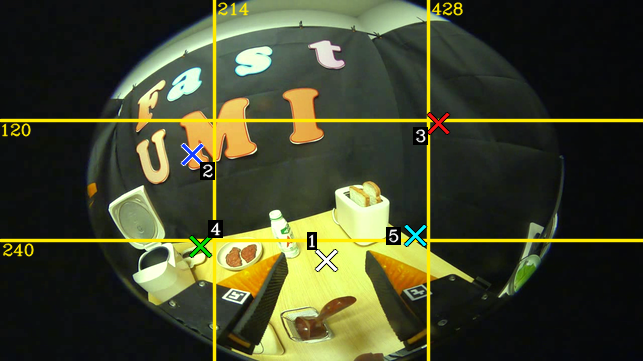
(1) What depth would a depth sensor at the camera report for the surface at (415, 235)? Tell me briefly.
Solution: I'd estimate 36.4 in.
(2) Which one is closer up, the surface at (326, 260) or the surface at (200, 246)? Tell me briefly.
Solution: The surface at (326, 260) is closest.
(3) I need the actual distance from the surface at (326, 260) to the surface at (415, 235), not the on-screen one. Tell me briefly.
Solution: Around 31.3 in, point to point.
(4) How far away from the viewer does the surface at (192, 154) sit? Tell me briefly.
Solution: Looks like 23.0 in.
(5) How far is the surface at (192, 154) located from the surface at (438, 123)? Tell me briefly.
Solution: approx 49.9 in
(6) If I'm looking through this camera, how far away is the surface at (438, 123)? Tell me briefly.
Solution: Estimated at 24.8 in.
